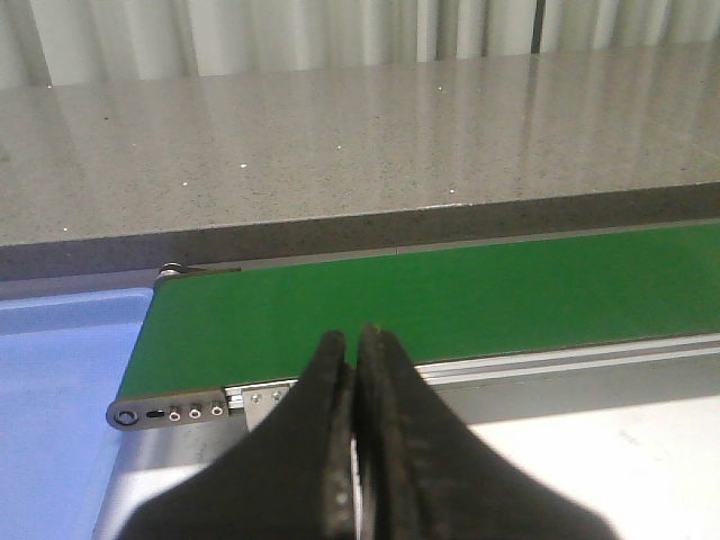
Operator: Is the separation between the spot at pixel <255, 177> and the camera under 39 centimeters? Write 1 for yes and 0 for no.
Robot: 0
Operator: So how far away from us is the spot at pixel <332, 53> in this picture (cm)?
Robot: 113.4 centimeters
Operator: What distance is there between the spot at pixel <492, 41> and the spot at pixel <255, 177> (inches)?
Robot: 28.6 inches
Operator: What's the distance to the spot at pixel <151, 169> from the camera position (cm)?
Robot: 68.1 centimeters
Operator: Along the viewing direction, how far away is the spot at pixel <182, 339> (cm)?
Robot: 43.5 centimeters
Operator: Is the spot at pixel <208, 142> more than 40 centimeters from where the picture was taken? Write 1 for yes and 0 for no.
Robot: 1
